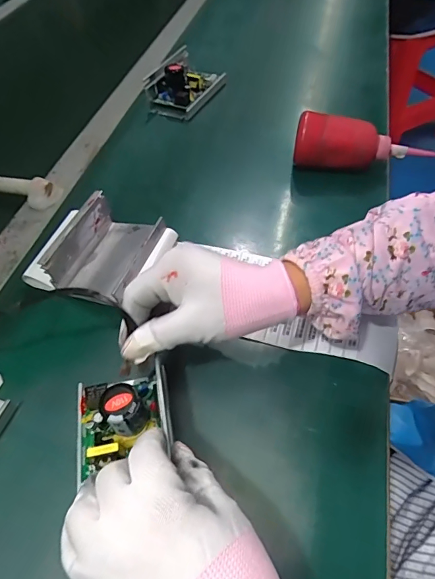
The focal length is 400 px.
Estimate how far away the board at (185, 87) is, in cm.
64.7
